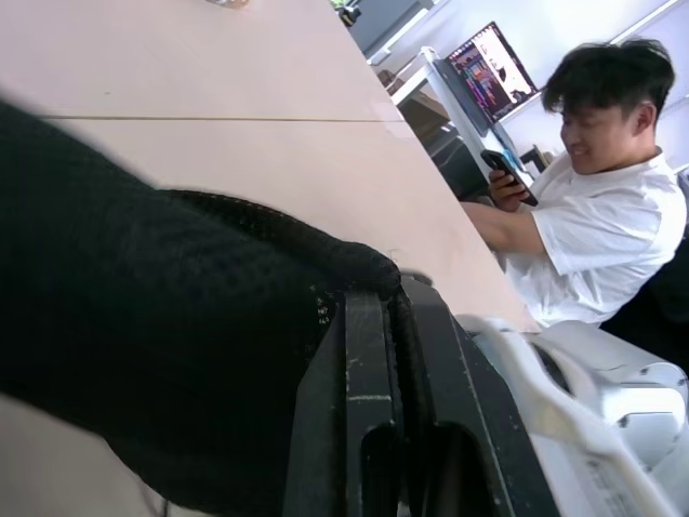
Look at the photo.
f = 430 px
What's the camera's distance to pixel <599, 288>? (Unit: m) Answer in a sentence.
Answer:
In camera coordinates, pixel <599, 288> has a depth of 0.886 m.
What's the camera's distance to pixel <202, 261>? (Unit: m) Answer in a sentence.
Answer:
In camera coordinates, pixel <202, 261> has a depth of 0.096 m.
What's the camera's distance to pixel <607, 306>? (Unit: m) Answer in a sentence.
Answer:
In camera coordinates, pixel <607, 306> has a depth of 0.896 m.
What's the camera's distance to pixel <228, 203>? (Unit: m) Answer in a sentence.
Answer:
In camera coordinates, pixel <228, 203> has a depth of 0.121 m.
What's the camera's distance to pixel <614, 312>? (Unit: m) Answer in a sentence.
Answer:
In camera coordinates, pixel <614, 312> has a depth of 0.917 m.
